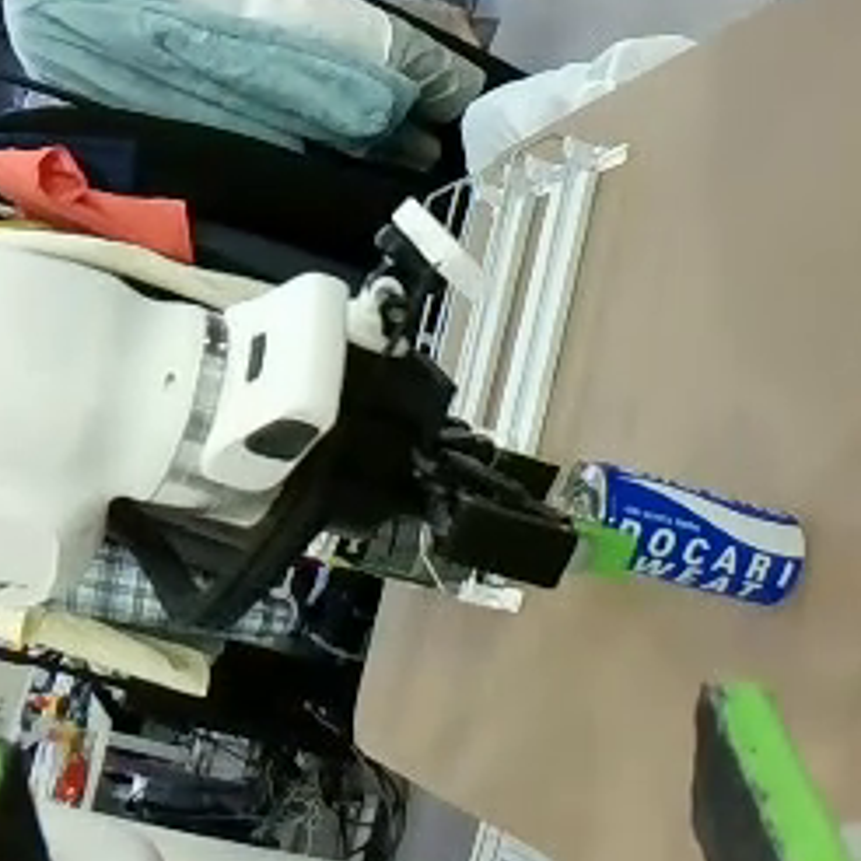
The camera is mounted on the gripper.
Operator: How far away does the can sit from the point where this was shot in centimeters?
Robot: Roughly 60.2 centimeters.
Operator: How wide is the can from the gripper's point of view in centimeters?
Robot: Looks like 4.8 centimeters.
